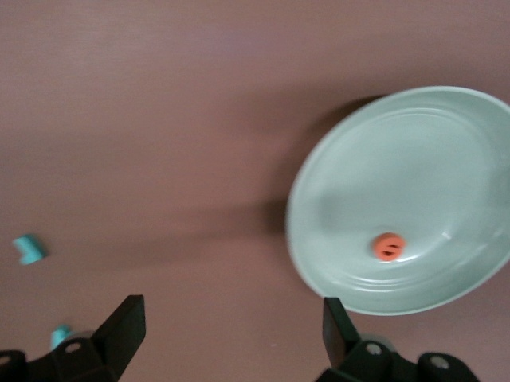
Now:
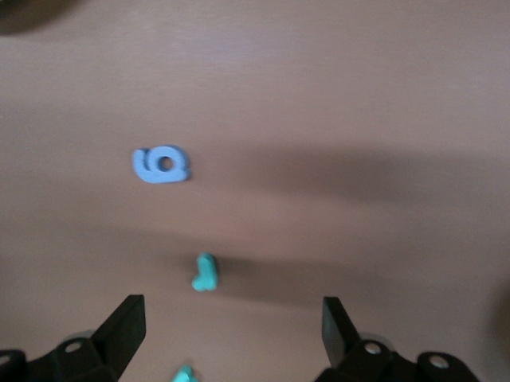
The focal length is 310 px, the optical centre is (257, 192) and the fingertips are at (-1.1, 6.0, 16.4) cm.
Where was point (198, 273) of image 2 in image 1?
[21, 251]
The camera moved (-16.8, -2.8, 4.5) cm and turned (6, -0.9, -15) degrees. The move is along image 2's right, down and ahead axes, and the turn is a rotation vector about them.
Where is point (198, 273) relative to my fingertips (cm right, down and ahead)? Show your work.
Match in image 1: (21, 251)
Lens distortion: small
Without the rotation = (21, 251) rotated by (-6, 0.9, 15) degrees = (14, 221)
Parallax in x = 14 - 198 = -184 px
Pixels from centre = 14 - 257 = -243 px
Depth = (focal length * move right - pixels from centre * move ahead) / parallax = (310 * (-16.8) - (-243) * 4.5) / (-184) = (-5208 - (-1093.5)) / (-184) = -4114.5 / (-184) = 22.4 cm
Right of the camera = (x - centre x) * depth / focal length = (198 - 257) * 22.4 / 310 = -4.3 cm
Down from the camera = (y - centre y) * depth / focal length = (273 - 192) * 22.4 / 310 = 5.9 cm
From the fingertips = (right, down, depth) - fingertips = (-4.3, 5.9, 22.4) - (-1.1, 6.0, 16.4) = (-3.2, -0.1, 6.0) cm
Is that point where the fingertips would close? no
